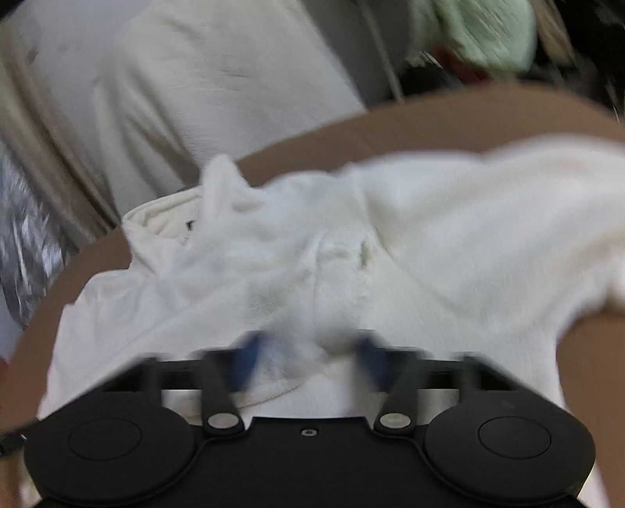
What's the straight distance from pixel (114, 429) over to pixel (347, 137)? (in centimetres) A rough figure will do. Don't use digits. forty-six centimetres
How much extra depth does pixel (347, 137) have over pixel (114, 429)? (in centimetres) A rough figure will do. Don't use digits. thirty-eight centimetres
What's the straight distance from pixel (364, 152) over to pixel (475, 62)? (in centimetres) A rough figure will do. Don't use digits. seventy-three centimetres
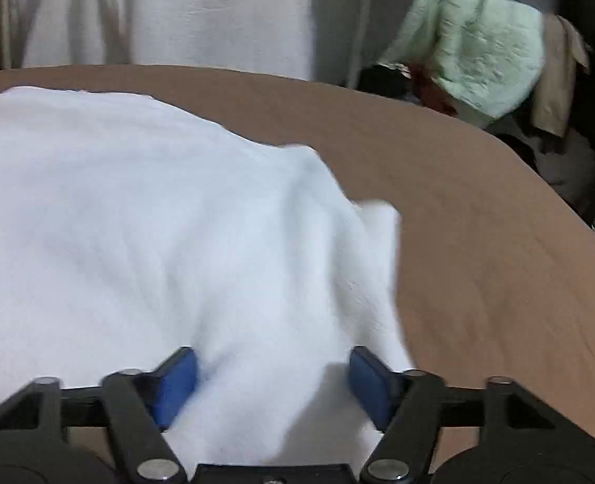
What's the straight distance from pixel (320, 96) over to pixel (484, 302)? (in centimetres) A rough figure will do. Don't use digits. fifty-one centimetres
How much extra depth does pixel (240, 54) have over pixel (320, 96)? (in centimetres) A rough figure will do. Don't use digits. thirty-two centimetres
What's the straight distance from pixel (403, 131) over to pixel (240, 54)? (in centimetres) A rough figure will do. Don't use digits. sixty-two centimetres
